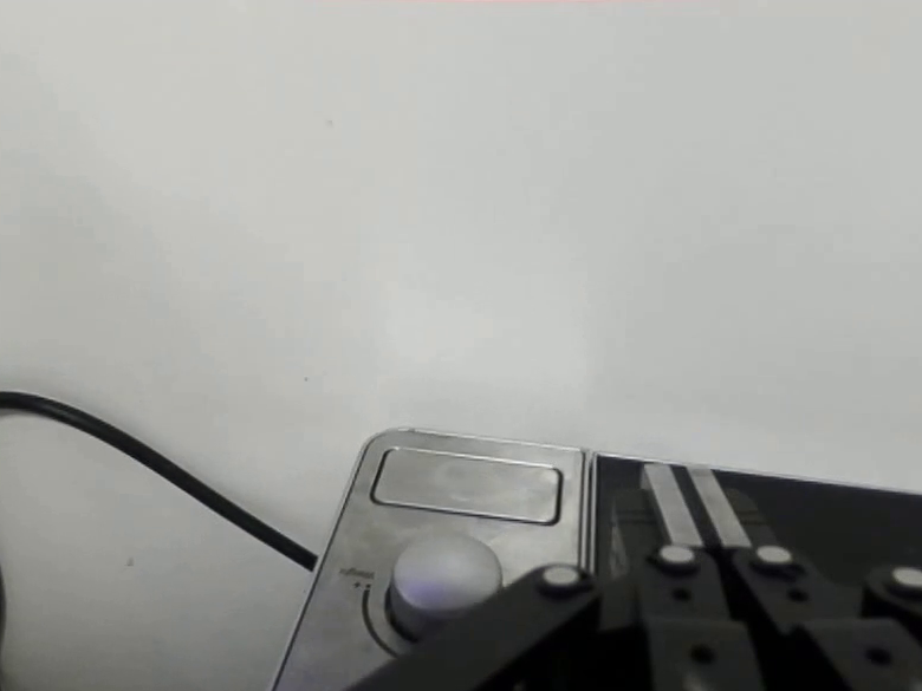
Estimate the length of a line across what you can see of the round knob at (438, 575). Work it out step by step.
True span ≈ 3.2 cm
Endpoints: (387, 607), (487, 546)
Span in the image = √((487 − 387)² + (607 − 546)²) = 117 px
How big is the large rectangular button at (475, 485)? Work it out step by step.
True span ≈ 6.0 cm
Endpoints: (378, 474), (560, 496)
Span in the image = √((560 − 378)² + (496 − 474)²) = 183 px
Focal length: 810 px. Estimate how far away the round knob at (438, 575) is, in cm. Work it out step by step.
Distance from the camera = focal length × true span / span in the image = 810 × 3.2 / 117 = 22.2 cm
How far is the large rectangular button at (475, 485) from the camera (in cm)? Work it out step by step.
Distance from the camera = focal length × true span / span in the image = 810 × 6.0 / 183 = 26.6 cm
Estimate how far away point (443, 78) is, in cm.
22.6
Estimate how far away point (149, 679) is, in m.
0.426
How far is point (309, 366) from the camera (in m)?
0.291
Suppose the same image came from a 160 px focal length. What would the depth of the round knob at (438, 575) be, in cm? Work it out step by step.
Distance from the camera = focal length × true span / span in the image = 160 × 3.2 / 117 = 4.4 cm
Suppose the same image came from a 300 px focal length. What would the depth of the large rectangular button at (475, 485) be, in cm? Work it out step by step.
Distance from the camera = focal length × true span / span in the image = 300 × 6.0 / 183 = 9.8 cm
